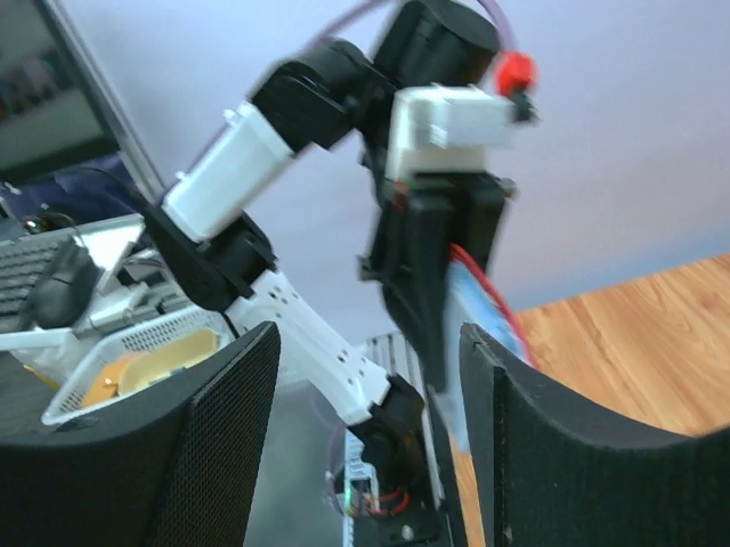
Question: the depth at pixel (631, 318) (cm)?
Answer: Around 74.1 cm.

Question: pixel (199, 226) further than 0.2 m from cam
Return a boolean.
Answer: True

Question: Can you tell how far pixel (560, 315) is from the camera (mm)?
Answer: The depth is 804 mm.

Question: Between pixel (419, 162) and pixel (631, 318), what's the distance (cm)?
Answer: About 62.6 cm.

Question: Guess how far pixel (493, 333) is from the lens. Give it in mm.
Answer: Its depth is about 243 mm.

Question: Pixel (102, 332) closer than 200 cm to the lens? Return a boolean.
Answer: True

